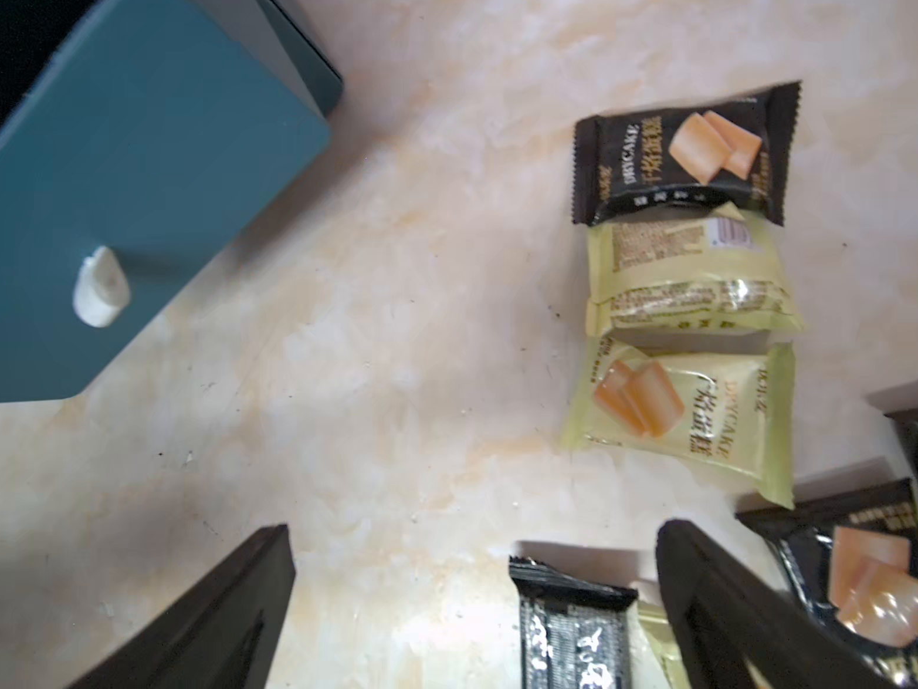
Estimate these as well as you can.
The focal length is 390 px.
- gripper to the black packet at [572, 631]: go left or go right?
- right
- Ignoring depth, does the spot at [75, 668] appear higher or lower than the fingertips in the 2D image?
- lower
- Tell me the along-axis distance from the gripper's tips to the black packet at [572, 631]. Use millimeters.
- 29 millimeters
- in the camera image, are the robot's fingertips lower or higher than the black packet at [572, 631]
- higher
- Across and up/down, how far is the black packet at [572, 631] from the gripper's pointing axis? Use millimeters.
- 41 millimeters to the right and 84 millimeters down
